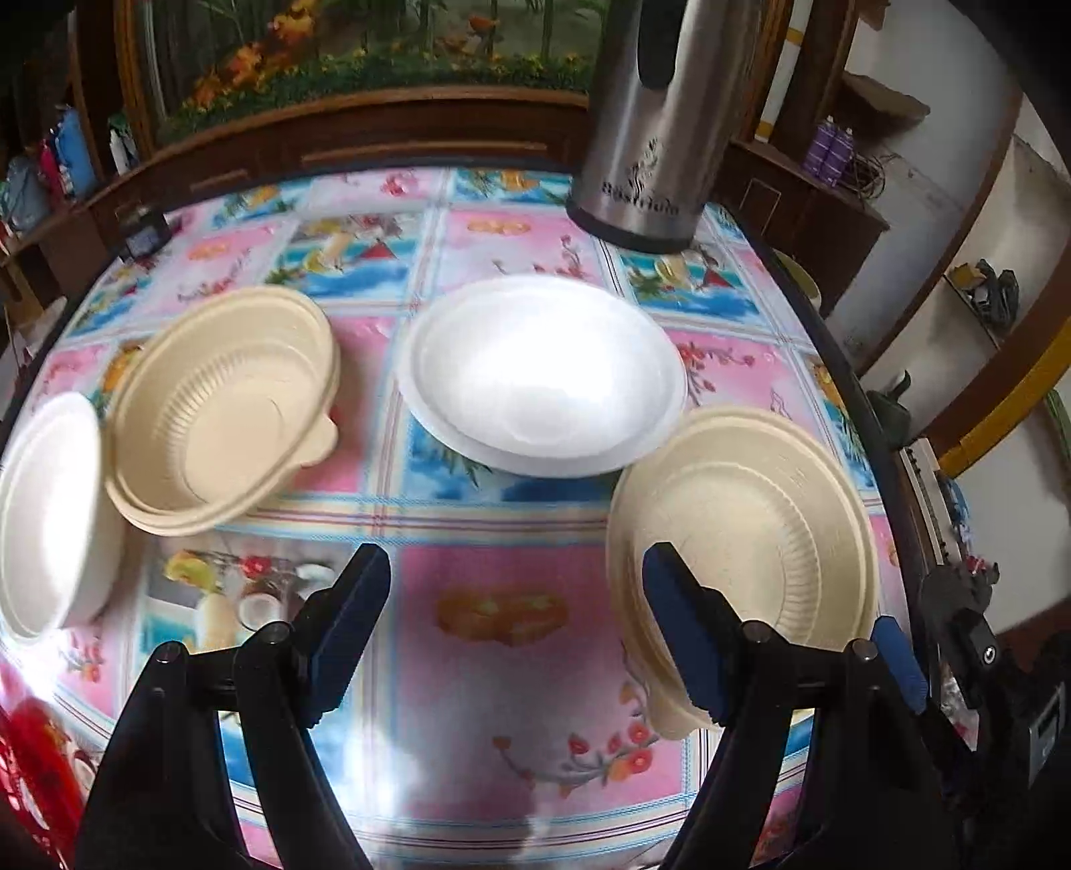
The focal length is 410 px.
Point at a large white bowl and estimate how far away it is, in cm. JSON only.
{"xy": [537, 375], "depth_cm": 21.3}
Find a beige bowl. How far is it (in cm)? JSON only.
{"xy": [221, 406], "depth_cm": 20.5}
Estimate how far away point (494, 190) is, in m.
0.36
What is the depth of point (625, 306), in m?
0.20
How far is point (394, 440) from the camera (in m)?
0.20
